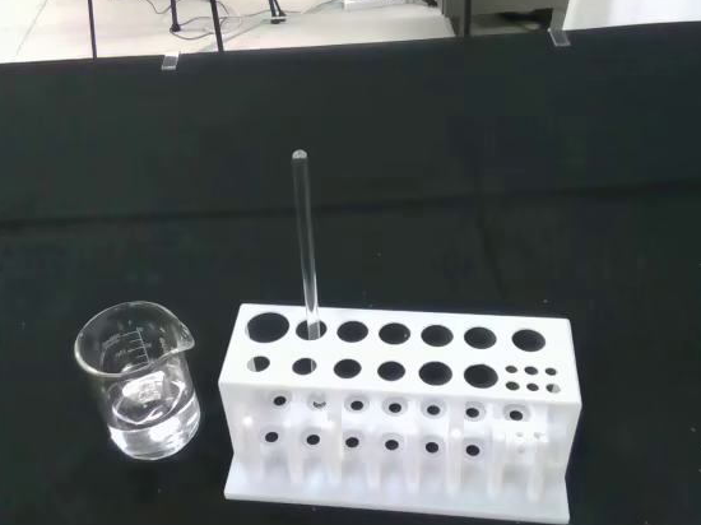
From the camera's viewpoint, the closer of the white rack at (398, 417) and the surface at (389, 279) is the white rack at (398, 417).
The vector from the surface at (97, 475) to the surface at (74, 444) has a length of 0.035 m.
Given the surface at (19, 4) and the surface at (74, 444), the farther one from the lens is the surface at (19, 4).
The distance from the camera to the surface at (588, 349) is 0.621 m.
